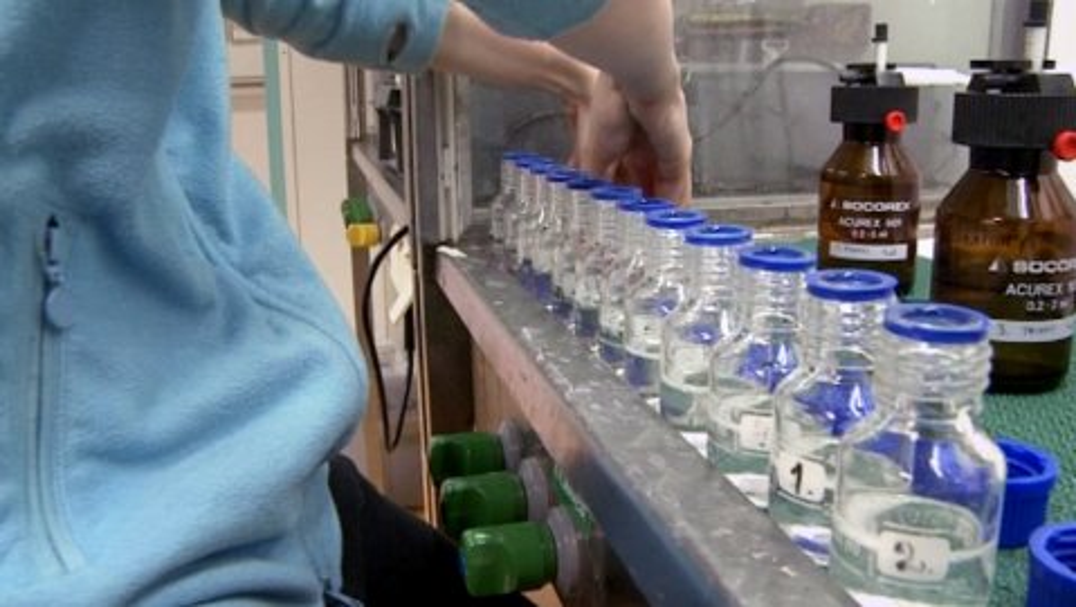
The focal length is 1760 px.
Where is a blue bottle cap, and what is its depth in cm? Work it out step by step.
Pixel: (1025, 491)
Edge pixels: (1018, 547), (1029, 446)
Span in the image = sqrt((1029 - 1018)^2 + (547 - 446)^2) = 102 px
Real span: about 3.8 cm
Depth = focal length * real span / span in the image = 1760 * 3.8 / 102 = 65.6 cm
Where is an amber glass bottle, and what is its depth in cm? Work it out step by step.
Pixel: (870, 180)
Edge pixels: (870, 66), (870, 268)
Span in the image = 268 - 66 = 202 px
Real span: about 10.5 cm
Depth = focal length * real span / span in the image = 1760 * 10.5 / 202 = 91.5 cm
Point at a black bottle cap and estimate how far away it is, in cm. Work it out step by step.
Pixel: (872, 95)
Edge pixels: (830, 97), (917, 97)
Span in the image = 917 - 830 = 87 px
Real span: about 4.5 cm
Depth = focal length * real span / span in the image = 1760 * 4.5 / 87 = 91.0 cm
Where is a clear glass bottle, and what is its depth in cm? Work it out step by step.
Pixel: (825, 399)
Edge pixels: (794, 540), (856, 270)
Span in the image = sqrt((856 - 794)^2 + (540 - 270)^2) = 277 px
Real span: about 10.5 cm
Depth = focal length * real span / span in the image = 1760 * 10.5 / 277 = 66.7 cm
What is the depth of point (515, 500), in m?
0.982
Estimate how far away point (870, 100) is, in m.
0.911
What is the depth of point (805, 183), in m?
1.231
